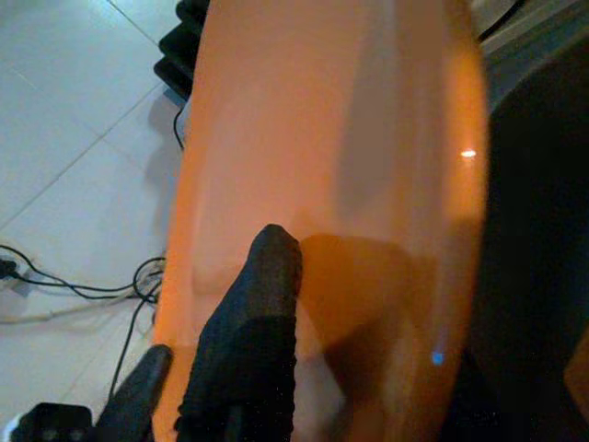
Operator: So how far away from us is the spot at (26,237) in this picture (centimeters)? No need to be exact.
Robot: 69 centimeters, roughly.
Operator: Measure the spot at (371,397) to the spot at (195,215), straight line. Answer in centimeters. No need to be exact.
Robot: Straight line: 18 centimeters.
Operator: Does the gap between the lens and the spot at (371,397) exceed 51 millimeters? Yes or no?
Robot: Yes.
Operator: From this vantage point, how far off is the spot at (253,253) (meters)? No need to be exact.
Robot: I'd estimate 0.08 meters.
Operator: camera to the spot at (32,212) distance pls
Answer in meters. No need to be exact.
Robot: I'd estimate 0.71 meters.
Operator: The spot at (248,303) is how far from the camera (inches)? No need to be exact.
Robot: Around 3 inches.
